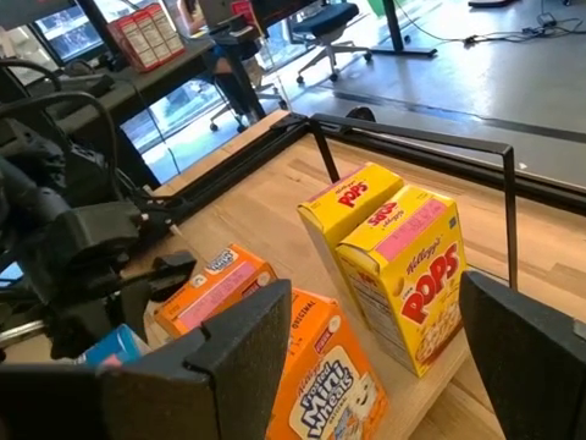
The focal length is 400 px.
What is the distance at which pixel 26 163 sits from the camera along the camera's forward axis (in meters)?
0.369

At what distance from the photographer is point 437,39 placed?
133.76 inches

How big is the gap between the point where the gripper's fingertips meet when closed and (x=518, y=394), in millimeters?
44

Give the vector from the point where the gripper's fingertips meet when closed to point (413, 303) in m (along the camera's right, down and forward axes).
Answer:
(0.056, 0.036, 0.145)

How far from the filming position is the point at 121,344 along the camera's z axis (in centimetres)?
26.8

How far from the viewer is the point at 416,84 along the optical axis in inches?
114.07

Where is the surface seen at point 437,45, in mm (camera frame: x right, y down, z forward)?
(1255, -1511, 3310)

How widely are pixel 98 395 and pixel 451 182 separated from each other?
0.534 m

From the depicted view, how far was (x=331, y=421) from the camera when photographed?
9.26 inches

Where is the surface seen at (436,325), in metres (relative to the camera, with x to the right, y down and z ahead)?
(0.105, 0.077, 0.280)

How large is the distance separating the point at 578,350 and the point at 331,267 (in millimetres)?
257

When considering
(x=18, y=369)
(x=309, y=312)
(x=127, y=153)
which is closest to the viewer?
(x=18, y=369)

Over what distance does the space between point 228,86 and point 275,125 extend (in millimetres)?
2434

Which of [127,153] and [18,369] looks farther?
[127,153]

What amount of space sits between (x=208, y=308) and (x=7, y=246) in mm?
200

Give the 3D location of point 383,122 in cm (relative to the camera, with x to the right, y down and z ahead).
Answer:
(62.5, -66.4, 265.9)

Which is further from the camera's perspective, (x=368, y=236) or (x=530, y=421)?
(x=368, y=236)

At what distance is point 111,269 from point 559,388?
0.349 metres

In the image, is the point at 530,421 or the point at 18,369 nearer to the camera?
the point at 18,369

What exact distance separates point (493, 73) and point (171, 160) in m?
2.491

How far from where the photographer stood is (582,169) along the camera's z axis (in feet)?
5.329

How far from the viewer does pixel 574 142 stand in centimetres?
177.2

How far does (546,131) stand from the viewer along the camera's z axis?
75.49 inches

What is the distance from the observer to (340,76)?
3.617 meters

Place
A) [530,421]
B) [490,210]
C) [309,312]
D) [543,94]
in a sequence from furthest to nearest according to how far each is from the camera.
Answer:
[543,94] > [490,210] > [309,312] > [530,421]

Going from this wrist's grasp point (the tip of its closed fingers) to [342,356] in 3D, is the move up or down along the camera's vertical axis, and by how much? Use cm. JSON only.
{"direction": "down", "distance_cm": 6.2}

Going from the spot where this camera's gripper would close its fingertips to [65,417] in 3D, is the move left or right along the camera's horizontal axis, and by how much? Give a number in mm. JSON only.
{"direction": "left", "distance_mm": 44}
